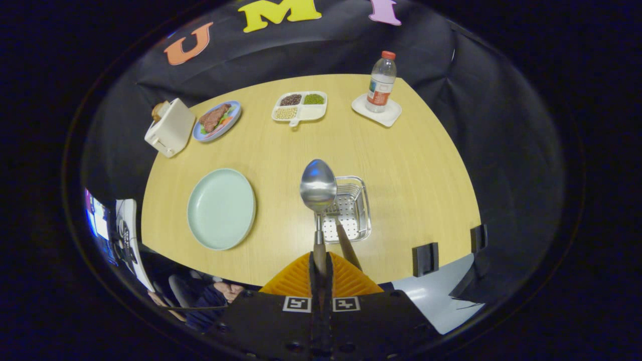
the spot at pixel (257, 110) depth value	0.47m
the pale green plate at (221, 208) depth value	0.32m
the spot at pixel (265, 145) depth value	0.40m
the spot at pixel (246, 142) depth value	0.41m
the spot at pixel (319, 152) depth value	0.37m
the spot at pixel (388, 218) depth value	0.29m
